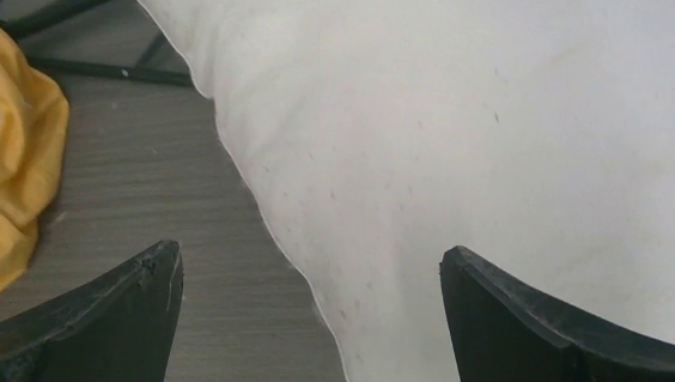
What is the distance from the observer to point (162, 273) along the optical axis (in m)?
0.13

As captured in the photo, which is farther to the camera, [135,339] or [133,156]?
[133,156]

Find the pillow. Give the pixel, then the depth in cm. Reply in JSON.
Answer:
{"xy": [537, 103], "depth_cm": 21.9}

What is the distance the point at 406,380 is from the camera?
0.766ft

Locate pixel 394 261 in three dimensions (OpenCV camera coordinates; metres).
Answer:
(0.025, 0.031, 0.229)

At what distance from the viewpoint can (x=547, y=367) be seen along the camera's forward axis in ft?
0.27

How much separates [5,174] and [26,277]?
0.317 ft

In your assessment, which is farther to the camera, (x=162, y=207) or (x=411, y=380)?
(x=162, y=207)

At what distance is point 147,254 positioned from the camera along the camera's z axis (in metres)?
0.13

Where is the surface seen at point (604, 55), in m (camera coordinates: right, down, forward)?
(0.112, -0.056, 0.219)

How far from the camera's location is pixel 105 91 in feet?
1.72

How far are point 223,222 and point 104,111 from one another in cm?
18.7

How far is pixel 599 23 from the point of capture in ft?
0.74

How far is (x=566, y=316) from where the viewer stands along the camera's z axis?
93mm

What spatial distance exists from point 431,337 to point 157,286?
0.14m

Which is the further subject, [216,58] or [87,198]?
[87,198]

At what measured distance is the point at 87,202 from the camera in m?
0.48

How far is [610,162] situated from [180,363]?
0.34 m
